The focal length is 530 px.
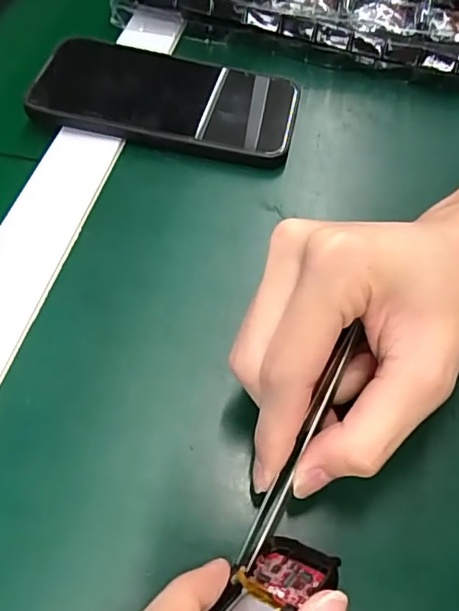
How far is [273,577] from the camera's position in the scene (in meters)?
0.197

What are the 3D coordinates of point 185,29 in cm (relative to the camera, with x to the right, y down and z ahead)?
(-3.2, -20.3, 38.6)

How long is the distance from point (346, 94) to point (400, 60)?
0.044 m

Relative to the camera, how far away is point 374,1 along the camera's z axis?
0.363 metres

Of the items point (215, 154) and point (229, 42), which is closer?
point (215, 154)

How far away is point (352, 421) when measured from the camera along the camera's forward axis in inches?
7.60

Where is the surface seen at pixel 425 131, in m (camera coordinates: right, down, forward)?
(0.135, -0.120, 0.352)

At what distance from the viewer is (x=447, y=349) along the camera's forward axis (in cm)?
19.5

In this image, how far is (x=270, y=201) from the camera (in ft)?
1.018

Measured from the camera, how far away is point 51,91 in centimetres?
32.8

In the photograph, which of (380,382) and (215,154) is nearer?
(380,382)

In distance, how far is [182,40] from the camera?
1.283 feet

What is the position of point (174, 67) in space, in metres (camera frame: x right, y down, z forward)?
(-0.037, -0.163, 0.361)

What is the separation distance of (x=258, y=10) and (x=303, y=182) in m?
0.139

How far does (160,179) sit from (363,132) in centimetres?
13.8

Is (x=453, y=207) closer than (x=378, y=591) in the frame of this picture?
No

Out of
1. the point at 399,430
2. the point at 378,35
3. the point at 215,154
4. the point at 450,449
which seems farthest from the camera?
the point at 378,35

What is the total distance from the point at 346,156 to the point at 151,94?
13.1 centimetres

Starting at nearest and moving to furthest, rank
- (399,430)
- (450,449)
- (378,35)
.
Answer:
(399,430), (450,449), (378,35)

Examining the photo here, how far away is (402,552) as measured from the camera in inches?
8.36

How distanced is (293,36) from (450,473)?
11.86 inches

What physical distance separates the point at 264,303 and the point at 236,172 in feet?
0.469

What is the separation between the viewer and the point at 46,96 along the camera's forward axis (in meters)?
0.325
